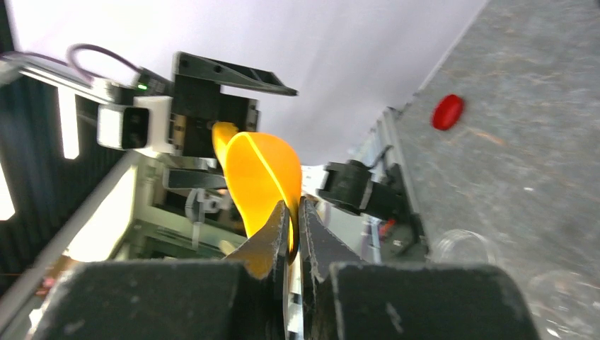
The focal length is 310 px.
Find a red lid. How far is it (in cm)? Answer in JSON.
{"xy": [448, 110], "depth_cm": 52.6}
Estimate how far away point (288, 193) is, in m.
0.14
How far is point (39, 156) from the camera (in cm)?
293.9
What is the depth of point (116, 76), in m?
0.81
